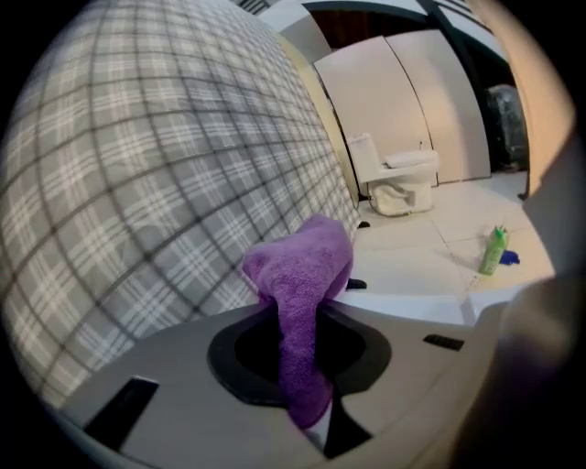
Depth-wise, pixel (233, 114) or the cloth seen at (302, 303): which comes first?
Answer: The cloth seen at (302, 303), it seems.
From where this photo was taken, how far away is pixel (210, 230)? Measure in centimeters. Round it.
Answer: Estimated at 17 cm.
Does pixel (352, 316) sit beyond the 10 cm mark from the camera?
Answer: no
